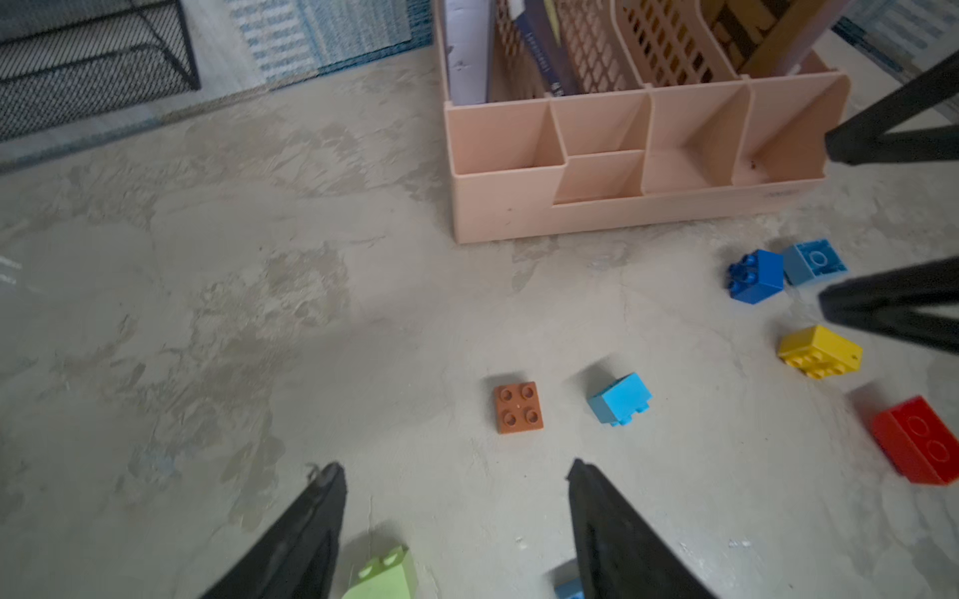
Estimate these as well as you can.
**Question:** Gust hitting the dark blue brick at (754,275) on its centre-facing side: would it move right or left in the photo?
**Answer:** right

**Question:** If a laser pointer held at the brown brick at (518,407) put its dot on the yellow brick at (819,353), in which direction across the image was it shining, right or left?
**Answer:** right

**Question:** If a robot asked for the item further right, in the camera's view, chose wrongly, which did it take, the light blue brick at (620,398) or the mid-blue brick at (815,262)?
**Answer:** the light blue brick

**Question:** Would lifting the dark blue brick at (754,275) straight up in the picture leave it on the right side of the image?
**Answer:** yes

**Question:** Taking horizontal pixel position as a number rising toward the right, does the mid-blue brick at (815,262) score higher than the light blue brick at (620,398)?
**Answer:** yes

